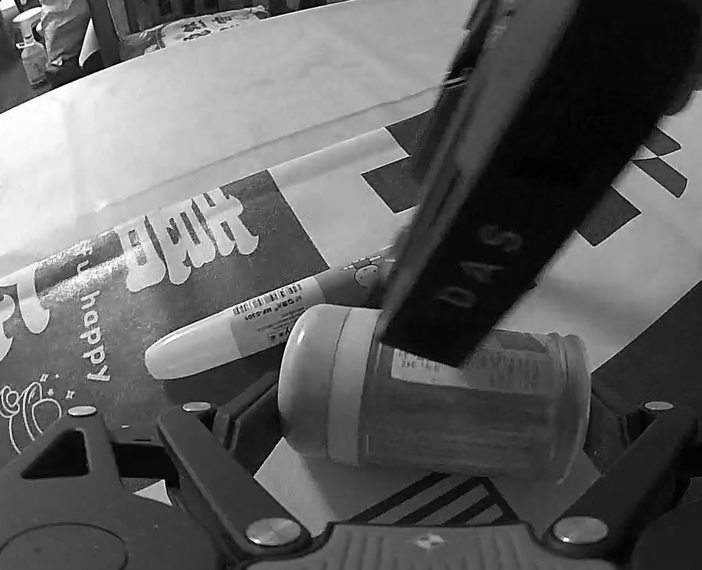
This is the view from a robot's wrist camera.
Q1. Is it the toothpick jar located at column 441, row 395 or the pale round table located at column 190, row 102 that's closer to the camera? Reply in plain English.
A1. Comparing how far the toothpick jar located at column 441, row 395 and the pale round table located at column 190, row 102 are from the camera, the nearer is the toothpick jar.

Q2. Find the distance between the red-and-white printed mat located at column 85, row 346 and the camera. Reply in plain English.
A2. The distance between the lens and the red-and-white printed mat located at column 85, row 346 is 18.9cm.

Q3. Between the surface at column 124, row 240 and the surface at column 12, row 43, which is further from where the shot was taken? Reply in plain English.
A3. Of the surface at column 12, row 43 and the surface at column 124, row 240, the more remote from the camera is the surface at column 12, row 43.

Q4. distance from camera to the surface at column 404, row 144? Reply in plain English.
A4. By my estimate, the surface at column 404, row 144 is 26.1cm from the camera.

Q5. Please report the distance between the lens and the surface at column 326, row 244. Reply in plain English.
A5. From the viewpoint of this photo, the surface at column 326, row 244 is 21.9cm away.

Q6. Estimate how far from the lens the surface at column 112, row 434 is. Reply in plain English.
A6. The scene depth at the surface at column 112, row 434 is 9.5cm.

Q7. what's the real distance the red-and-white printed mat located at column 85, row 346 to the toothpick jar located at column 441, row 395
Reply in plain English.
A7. Measured in 3D, the distance from the red-and-white printed mat located at column 85, row 346 to the toothpick jar located at column 441, row 395 is 14.4cm.

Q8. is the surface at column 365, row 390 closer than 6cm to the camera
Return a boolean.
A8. false

